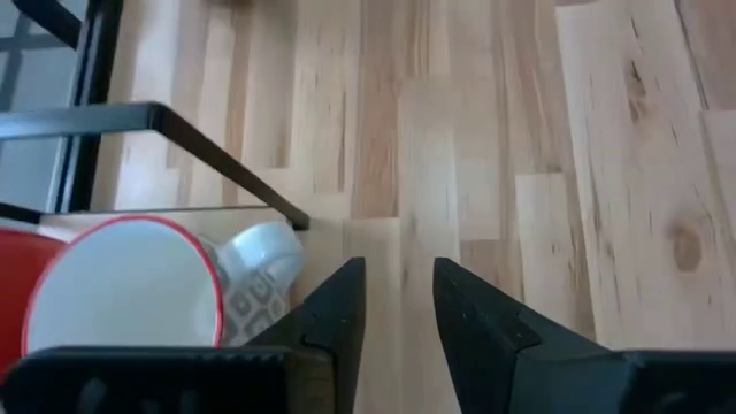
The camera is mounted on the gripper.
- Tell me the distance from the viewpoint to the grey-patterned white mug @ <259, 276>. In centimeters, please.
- 15.6 cm from the camera.
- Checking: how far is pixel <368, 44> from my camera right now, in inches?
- The camera is 12.8 in from pixel <368, 44>.
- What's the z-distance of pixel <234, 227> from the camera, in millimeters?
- 256 mm or so.
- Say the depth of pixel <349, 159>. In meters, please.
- Estimated at 0.303 m.
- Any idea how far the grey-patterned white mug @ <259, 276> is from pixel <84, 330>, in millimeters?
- Close to 67 mm.
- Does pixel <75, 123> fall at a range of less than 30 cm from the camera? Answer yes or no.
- yes
